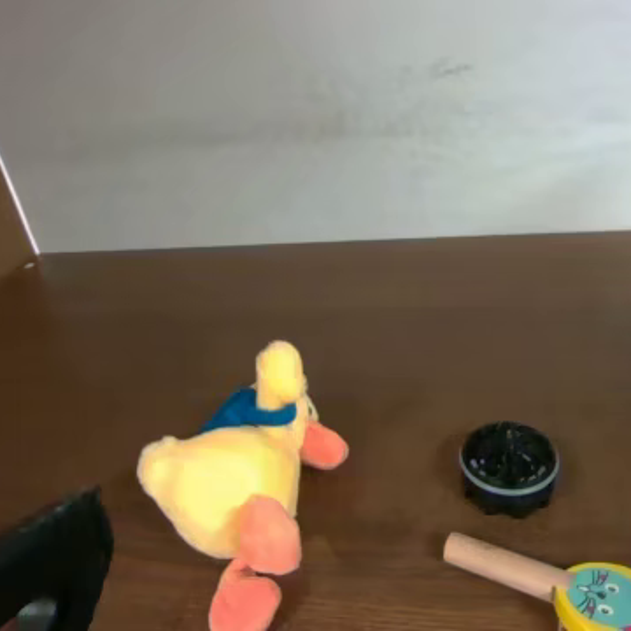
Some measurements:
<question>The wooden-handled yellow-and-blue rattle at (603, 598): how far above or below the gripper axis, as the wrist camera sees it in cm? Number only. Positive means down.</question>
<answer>+13.8</answer>
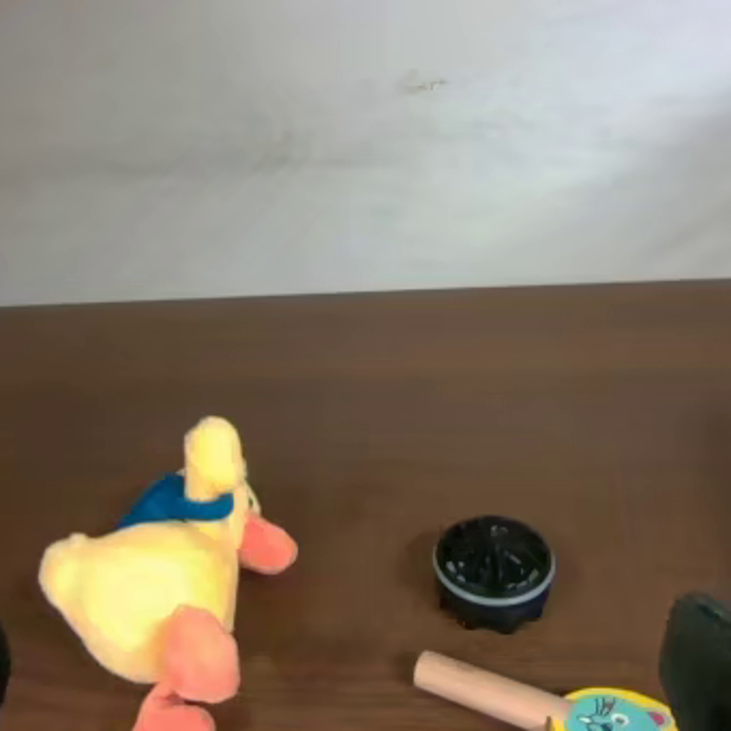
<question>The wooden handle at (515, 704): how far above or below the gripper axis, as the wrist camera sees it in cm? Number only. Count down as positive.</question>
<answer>+14.4</answer>
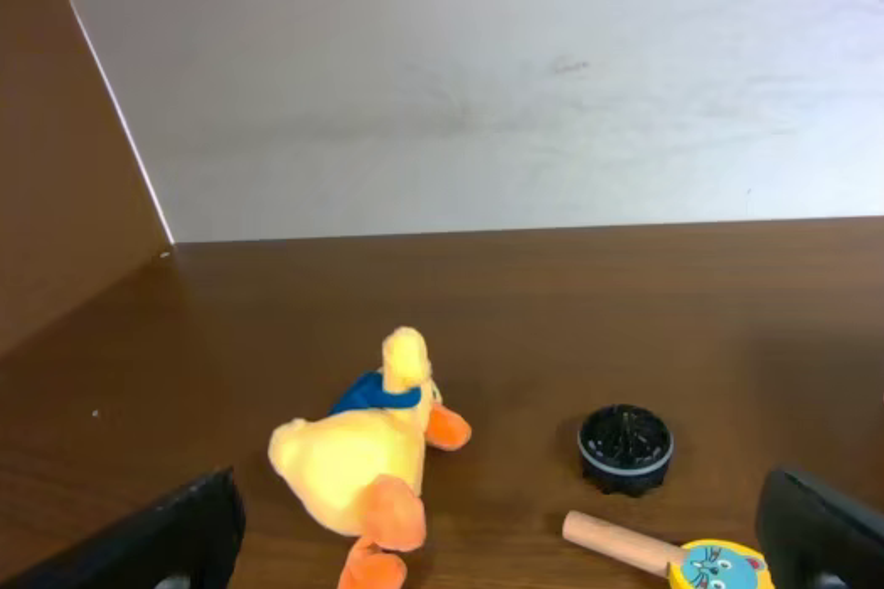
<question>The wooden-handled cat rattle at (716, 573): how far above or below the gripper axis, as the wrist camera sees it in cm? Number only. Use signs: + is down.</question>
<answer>+13.8</answer>
